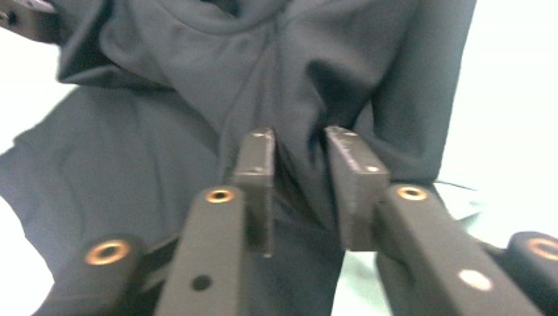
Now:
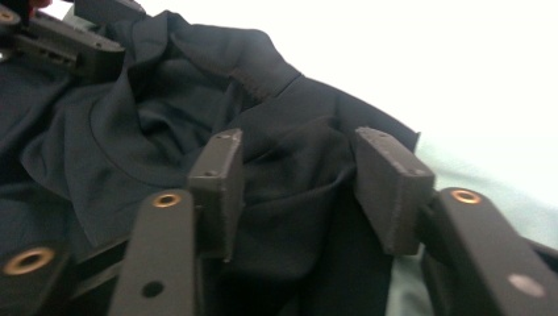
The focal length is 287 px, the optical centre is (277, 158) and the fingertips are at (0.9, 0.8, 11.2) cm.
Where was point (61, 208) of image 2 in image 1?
[127, 92]
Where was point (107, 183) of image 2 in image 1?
[179, 39]
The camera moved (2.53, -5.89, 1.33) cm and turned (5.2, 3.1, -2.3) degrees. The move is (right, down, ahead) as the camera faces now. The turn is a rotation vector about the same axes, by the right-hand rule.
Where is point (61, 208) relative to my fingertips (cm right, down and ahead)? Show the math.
In image 1: (127, 92)
Lens distortion: small
Corrected for the turn = (127, 92) rotated by (-5.2, -3.1, 2.3) degrees = (112, 111)
Shift in y = 111 - 208 = -97 px
Pixels from centre = 111 - 158 = -47 px
Depth = (focal length · move down - pixels from centre · move ahead) / shift = (287 · (-5.89) - (-47) · 1.33) / (-97) = (-1690.43 - (-62.51)) / (-97) = -1627.92 / (-97) = 16.8 cm
Right of the camera ≈ -12.8 cm
Down from the camera ≈ 3.0 cm
Offset = (right, down, depth) - fingertips = (-12.8, 3.0, 16.8) - (0.9, 0.8, 11.2) = (-13.7, 2.2, 5.6) cm
If I closed now, would that point be between the fingertips? no
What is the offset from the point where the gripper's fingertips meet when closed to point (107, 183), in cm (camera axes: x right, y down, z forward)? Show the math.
In image 1: (179, 39)
Lens distortion: small
Corrected for the turn = (179, 39) rotated by (-5.2, -3.1, 2.3) degrees = (169, 62)
Shift in y = 62 - 183 = -121 px
Pixels from centre = 62 - 158 = -96 px
Depth = (focal length · move down - pixels from centre · move ahead) / shift = (287 · (-5.89) - (-96) · 1.33) / (-121) = (-1690.43 - (-127.68)) / (-121) = -1562.75 / (-121) = 12.9 cm
Right of the camera = (x - centre x) · depth / focal length = (107 - 277) · 12.9 / 287 = -7.6 cm
Down from the camera = (y - centre y) · depth / focal length = (183 - 158) · 12.9 / 287 = 1.1 cm
Offset = (right, down, depth) - fingertips = (-7.6, 1.1, 12.9) - (0.9, 0.8, 11.2) = (-8.5, 0.3, 1.7) cm
If I closed now, would that point be between the fingertips? no
